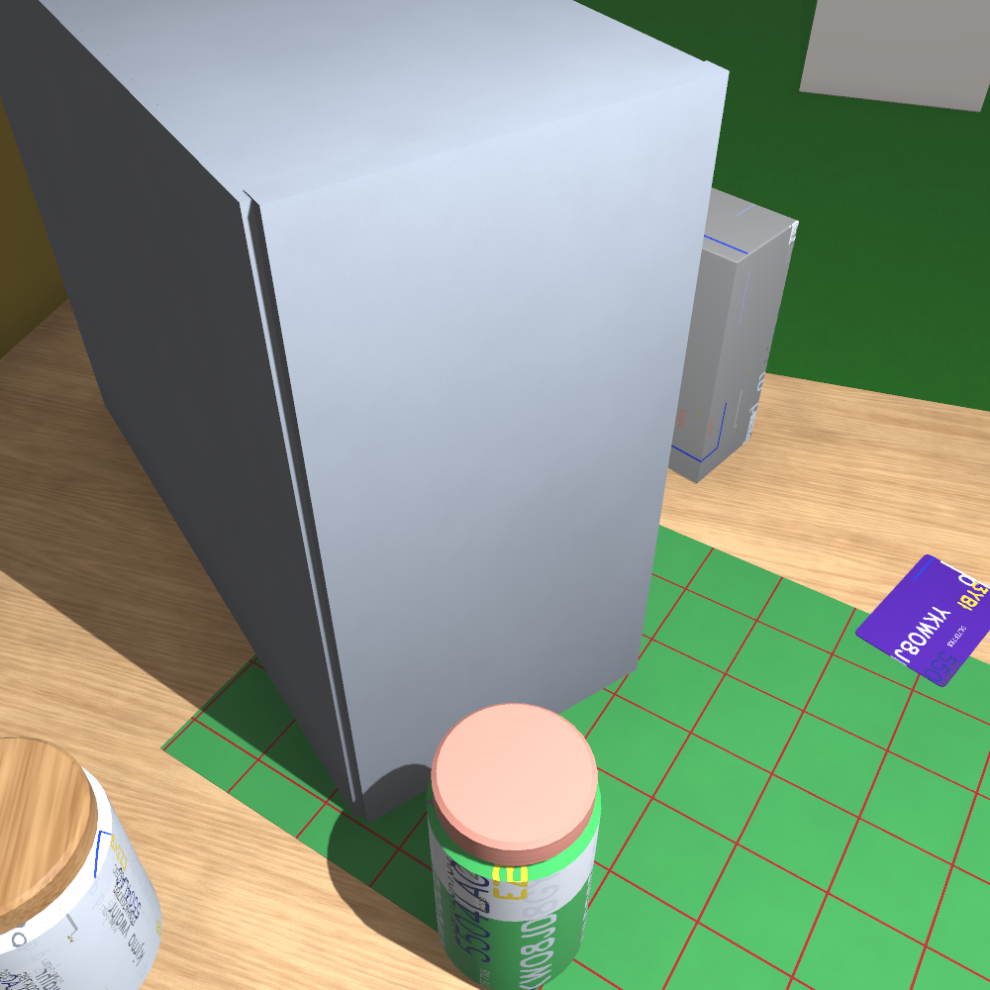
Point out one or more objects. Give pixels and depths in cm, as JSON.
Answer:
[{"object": "jar", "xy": [513, 843], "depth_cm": 34.8}]

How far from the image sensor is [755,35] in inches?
119.81

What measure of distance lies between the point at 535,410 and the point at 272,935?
10.37 inches

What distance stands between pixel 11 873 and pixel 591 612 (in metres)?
0.265

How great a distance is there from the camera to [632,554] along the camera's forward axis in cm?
48.0

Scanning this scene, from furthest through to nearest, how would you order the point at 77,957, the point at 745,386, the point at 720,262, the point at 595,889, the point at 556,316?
the point at 745,386 → the point at 720,262 → the point at 595,889 → the point at 77,957 → the point at 556,316

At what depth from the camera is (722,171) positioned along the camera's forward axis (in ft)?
7.856

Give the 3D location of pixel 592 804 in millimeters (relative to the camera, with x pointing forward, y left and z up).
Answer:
(363, -35, -110)

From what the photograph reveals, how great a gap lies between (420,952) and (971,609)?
1.189 feet

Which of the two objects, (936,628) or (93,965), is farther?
(936,628)

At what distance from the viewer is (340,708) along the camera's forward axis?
430 mm

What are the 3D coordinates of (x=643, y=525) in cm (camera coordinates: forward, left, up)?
(47.0, -6.9, -1.4)

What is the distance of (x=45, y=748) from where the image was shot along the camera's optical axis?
39.2 centimetres

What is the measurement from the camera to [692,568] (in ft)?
1.996

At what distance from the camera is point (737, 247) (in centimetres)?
56.2

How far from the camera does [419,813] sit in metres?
0.493

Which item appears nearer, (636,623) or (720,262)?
(636,623)

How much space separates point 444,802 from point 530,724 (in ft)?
0.147
